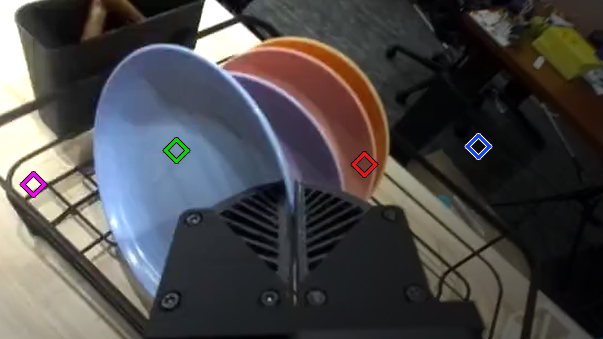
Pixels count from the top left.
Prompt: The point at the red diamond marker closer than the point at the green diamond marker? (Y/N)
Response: N

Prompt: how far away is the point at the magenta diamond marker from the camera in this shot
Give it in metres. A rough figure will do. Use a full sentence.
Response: Along the camera's viewing axis, the point at the magenta diamond marker is 0.3 metres out.

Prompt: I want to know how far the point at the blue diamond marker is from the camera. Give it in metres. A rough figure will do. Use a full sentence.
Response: The point at the blue diamond marker has a depth from the camera of 2.3 metres.

